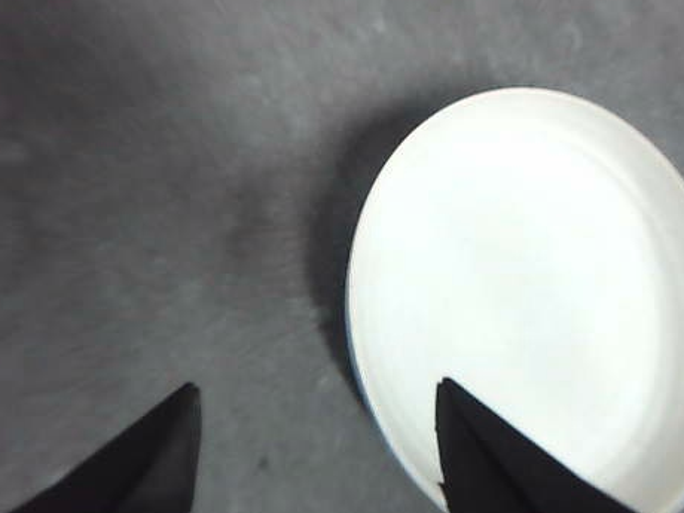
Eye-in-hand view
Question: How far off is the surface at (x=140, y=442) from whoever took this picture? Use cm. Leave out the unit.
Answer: 9.7

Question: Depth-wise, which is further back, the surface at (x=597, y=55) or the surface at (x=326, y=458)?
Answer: surface at (x=597, y=55)

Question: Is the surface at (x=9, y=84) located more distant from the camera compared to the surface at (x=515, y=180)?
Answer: no

